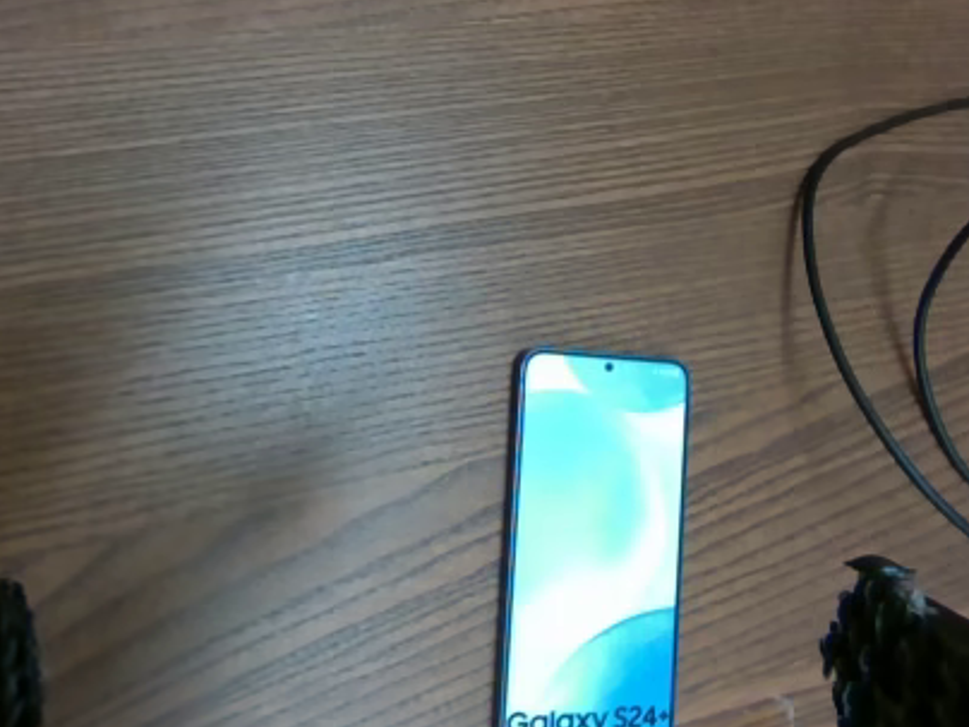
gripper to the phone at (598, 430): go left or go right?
right

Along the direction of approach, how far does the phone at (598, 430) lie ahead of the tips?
around 19 cm

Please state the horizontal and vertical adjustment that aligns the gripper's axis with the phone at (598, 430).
right 7 cm and down 9 cm

